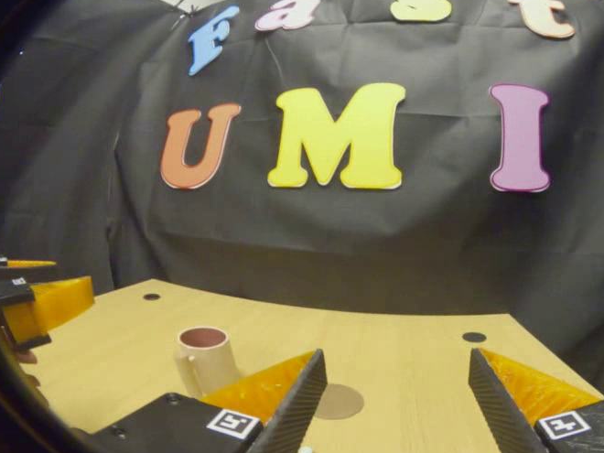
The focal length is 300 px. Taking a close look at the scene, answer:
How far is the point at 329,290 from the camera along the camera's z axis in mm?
726

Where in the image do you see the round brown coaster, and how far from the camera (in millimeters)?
(337, 401), 356 millimeters

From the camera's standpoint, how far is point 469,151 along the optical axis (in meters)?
0.555

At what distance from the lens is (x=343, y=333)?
1.949 feet

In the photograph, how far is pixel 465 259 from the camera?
0.591 metres

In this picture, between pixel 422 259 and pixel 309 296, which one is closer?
pixel 422 259

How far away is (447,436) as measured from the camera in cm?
23.9

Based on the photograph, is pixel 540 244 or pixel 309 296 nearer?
pixel 540 244

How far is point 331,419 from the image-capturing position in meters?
0.313

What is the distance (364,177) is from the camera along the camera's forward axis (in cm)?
67.0

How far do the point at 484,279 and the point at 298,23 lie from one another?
3.498 feet

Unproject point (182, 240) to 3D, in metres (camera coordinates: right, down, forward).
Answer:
(-0.391, 0.047, 0.889)

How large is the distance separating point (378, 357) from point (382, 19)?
1.014 m

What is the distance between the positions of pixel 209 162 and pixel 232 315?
0.505 meters

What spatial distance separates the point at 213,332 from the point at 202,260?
18.99 inches

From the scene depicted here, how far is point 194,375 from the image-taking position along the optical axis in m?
0.326

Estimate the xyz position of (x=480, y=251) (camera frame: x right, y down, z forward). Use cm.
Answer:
(39.9, 6.6, 57.3)
